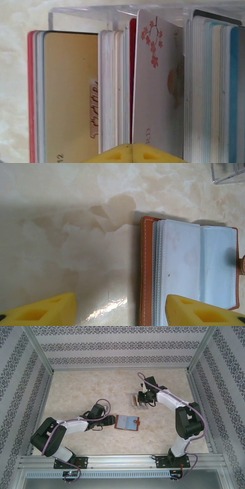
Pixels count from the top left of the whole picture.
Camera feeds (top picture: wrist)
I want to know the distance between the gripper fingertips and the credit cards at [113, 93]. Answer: 2.7 centimeters
